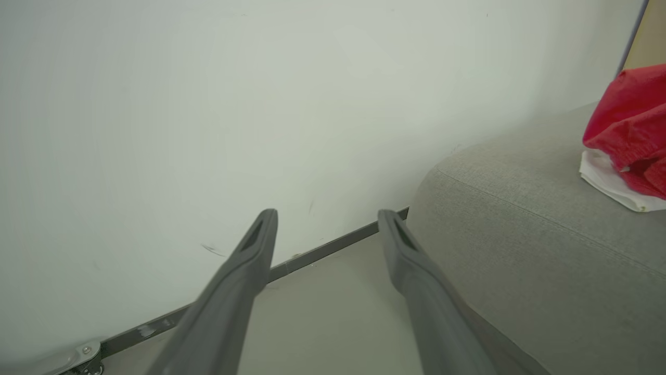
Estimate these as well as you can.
**Question:** What depth would a depth sensor at the camera report for the seat located at x=521, y=234? No need to be exact.
**Answer:** approx. 15 inches

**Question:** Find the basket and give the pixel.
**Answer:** no basket visible

